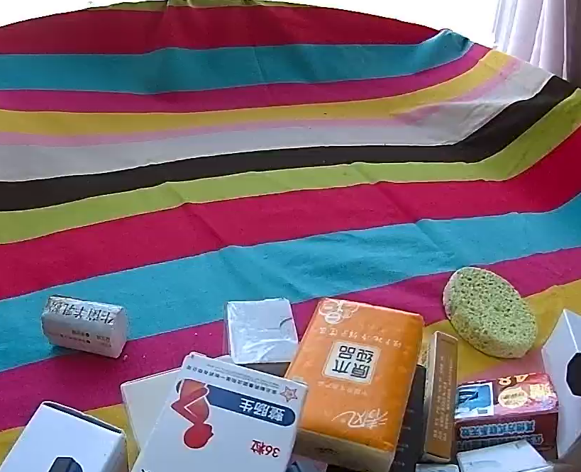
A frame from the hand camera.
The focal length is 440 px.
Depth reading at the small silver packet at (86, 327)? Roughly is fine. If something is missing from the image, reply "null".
Roughly 21cm

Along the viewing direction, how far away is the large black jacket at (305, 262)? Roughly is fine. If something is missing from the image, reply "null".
null

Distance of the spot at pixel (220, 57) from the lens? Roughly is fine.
Roughly 55cm

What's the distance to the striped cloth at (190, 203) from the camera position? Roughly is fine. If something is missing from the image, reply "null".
Roughly 35cm

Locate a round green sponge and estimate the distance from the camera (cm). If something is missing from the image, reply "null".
(489, 313), 28cm

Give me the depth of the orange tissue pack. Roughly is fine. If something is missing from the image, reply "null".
Roughly 16cm

